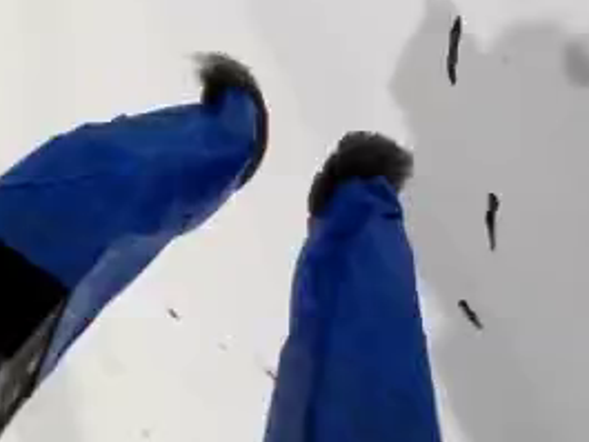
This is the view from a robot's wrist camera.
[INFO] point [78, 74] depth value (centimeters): 28.9
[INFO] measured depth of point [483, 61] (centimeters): 18.8
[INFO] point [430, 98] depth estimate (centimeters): 19.9
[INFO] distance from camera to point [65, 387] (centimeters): 30.6
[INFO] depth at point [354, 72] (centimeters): 21.3
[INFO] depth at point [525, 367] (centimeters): 18.8
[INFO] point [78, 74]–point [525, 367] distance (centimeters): 15.4
